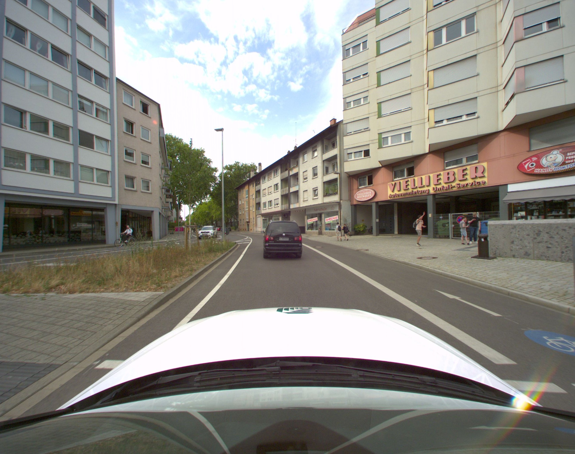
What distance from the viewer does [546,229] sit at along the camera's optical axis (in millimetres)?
7317

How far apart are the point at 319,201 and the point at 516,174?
725 inches

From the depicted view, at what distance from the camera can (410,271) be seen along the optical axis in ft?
24.2

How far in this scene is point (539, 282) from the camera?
5.29 metres

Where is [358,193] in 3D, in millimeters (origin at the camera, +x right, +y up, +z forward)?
(7423, 3543, 23965)

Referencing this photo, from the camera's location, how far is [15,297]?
4286 millimetres

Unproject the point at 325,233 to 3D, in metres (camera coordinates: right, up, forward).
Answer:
(4.37, -0.95, 27.36)

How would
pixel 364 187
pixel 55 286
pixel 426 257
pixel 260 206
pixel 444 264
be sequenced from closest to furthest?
1. pixel 55 286
2. pixel 444 264
3. pixel 426 257
4. pixel 364 187
5. pixel 260 206

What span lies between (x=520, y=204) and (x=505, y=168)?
7.69ft

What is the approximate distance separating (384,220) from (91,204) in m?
29.4

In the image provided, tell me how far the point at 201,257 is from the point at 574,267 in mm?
10017

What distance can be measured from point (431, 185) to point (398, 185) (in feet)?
9.15

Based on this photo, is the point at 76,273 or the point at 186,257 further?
the point at 186,257

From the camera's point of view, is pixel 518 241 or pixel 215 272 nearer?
pixel 215 272

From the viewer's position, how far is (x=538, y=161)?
39.6 ft

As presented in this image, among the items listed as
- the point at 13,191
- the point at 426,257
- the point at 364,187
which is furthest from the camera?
the point at 364,187

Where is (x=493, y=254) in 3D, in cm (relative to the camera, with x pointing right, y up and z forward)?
(802, -114, 856)

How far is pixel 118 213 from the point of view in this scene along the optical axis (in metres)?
20.6

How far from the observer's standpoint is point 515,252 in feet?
26.2

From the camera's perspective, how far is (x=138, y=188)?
73.8ft

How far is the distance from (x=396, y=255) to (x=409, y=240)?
675cm

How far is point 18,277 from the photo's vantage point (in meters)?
5.25

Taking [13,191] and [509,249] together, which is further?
[13,191]
